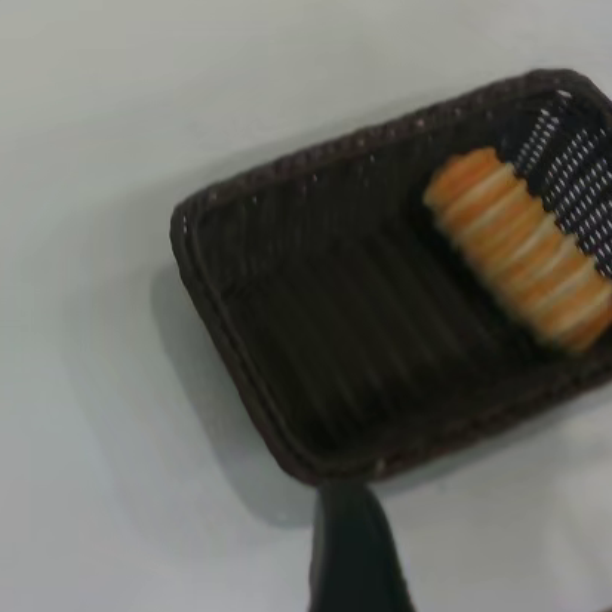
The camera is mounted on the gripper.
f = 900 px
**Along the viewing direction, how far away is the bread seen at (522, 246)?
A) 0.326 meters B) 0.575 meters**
B)

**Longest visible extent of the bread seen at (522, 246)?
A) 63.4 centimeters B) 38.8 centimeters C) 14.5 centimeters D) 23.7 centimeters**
C)

